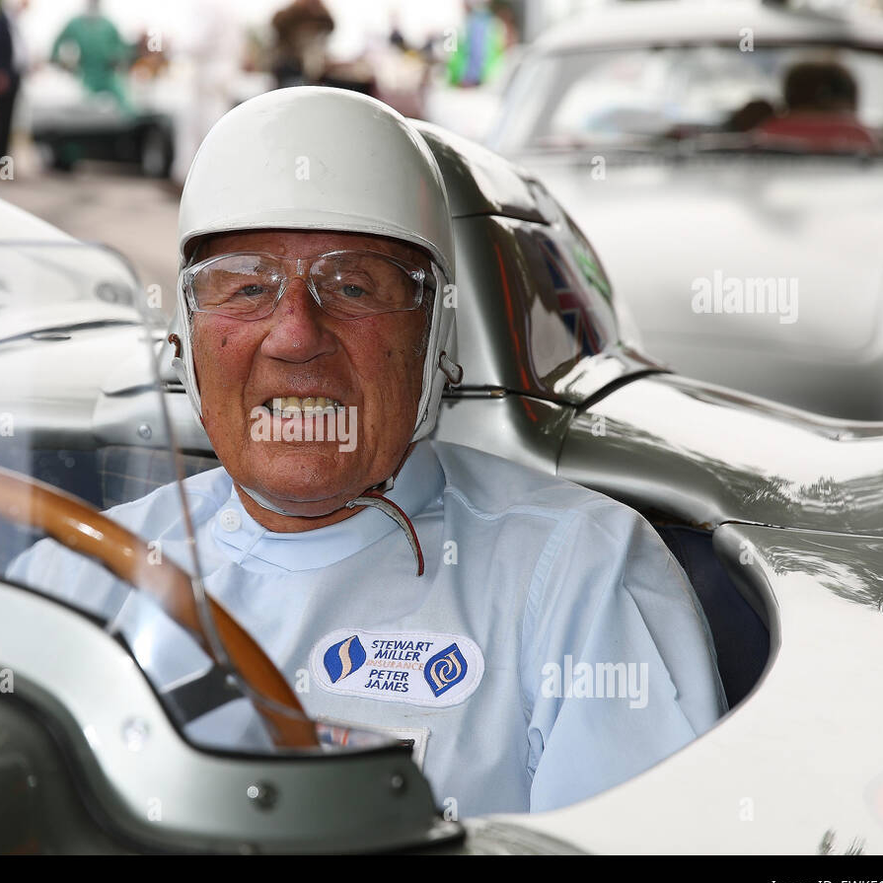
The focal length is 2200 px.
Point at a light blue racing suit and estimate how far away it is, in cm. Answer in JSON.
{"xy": [450, 641], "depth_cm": 137.9}
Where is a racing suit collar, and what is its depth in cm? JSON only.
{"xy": [330, 537], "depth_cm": 145.5}
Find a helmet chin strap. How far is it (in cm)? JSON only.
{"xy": [364, 502], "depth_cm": 144.5}
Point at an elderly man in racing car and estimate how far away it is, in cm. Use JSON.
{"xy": [397, 504], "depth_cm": 146.6}
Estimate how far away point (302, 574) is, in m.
1.448
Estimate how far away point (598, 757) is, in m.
1.295
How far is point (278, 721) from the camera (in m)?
1.079
